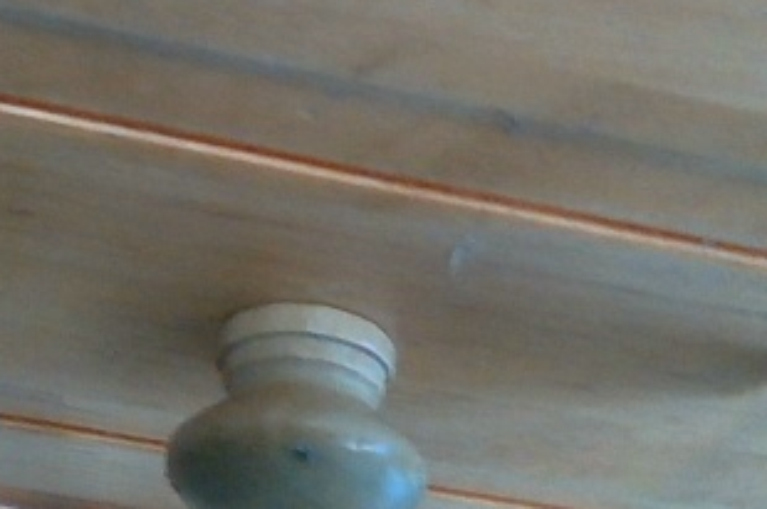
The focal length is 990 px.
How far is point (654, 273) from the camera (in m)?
0.086
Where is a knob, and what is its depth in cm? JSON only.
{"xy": [293, 463], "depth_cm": 8.5}
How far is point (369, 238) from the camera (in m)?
0.085
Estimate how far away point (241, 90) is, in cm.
7.1
